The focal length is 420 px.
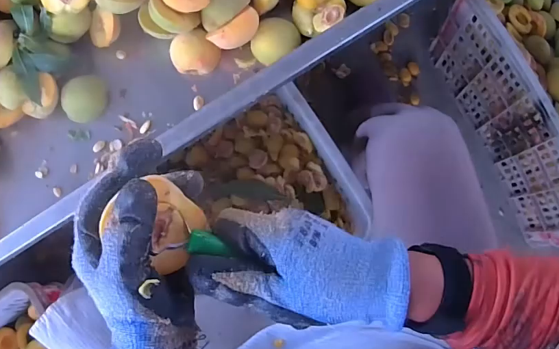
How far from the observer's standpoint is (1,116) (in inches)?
18.04

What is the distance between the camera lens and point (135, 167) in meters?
0.250

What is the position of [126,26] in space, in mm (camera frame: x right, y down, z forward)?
(-184, -187, 477)

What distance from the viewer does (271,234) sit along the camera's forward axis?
24.4 centimetres

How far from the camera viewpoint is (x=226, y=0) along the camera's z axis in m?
0.441

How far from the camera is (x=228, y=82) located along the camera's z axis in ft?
1.578

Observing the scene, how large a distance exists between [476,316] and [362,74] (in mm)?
749

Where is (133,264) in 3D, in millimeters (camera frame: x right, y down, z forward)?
(-79, 51, 220)

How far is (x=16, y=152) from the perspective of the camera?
47.5cm

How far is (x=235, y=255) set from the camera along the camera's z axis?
0.811ft

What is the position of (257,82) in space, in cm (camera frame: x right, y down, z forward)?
(-2.1, -9.4, 42.6)

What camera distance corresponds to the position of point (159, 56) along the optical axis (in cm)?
47.9

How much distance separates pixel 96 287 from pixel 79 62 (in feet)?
1.216

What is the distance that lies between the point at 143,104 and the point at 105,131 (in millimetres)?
57

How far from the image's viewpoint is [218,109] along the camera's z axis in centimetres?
41.9
